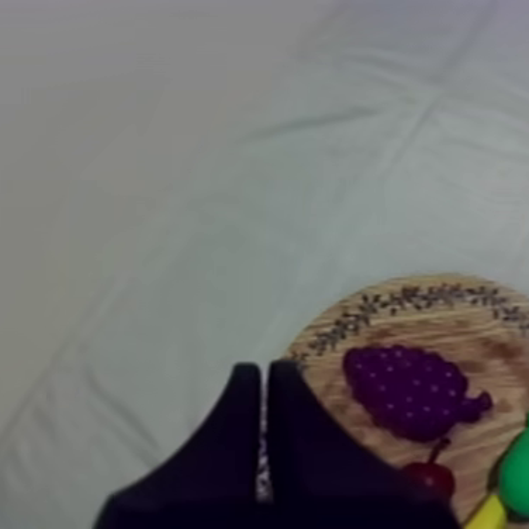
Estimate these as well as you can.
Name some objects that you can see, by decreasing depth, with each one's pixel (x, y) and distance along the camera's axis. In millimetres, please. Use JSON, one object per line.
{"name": "purple toy grapes", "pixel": [417, 394], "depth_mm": 420}
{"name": "red toy cherry", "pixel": [429, 473], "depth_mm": 395}

